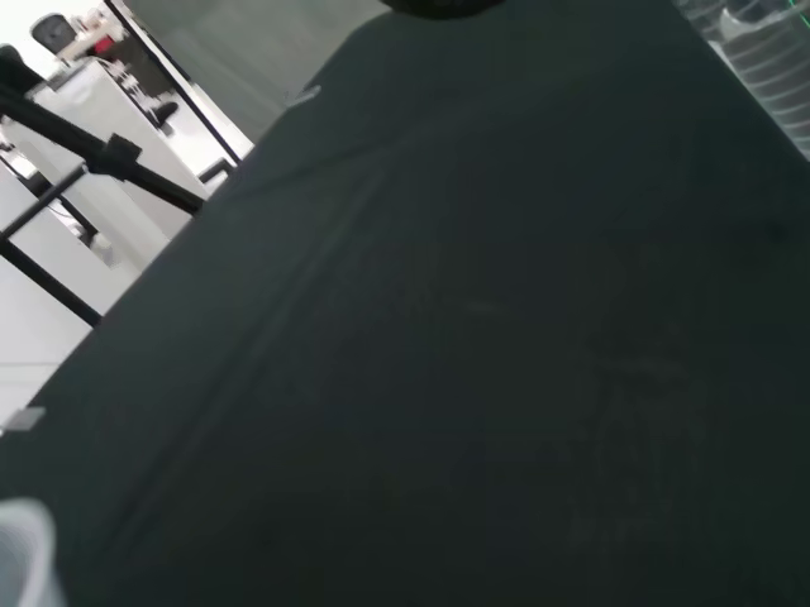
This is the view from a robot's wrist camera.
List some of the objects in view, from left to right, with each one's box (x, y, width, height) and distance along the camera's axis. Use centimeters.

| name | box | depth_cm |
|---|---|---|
| clear plastic container | [0, 500, 66, 107] | 38.3 |
| black tripod | [0, 85, 204, 241] | 70.1 |
| black office chair | [30, 14, 47, 40] | 607.0 |

